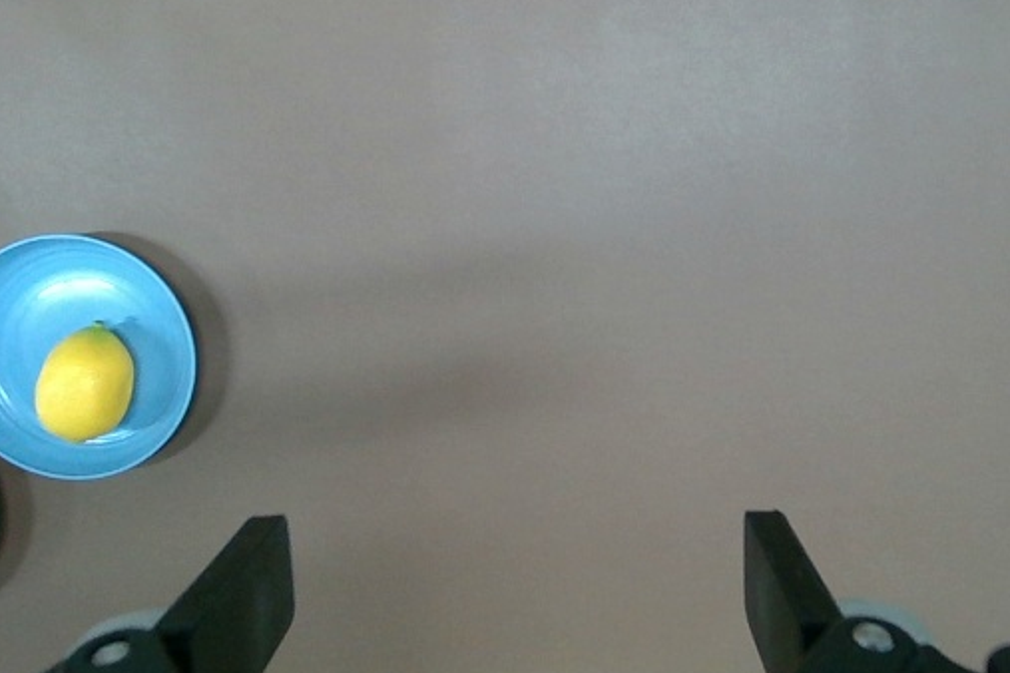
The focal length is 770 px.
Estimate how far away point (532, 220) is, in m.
0.623
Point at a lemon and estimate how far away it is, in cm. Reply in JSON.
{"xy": [86, 383], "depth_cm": 57.6}
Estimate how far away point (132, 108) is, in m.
0.613
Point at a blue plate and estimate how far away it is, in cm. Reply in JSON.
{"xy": [8, 303], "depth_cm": 62.0}
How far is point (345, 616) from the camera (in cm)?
66.2
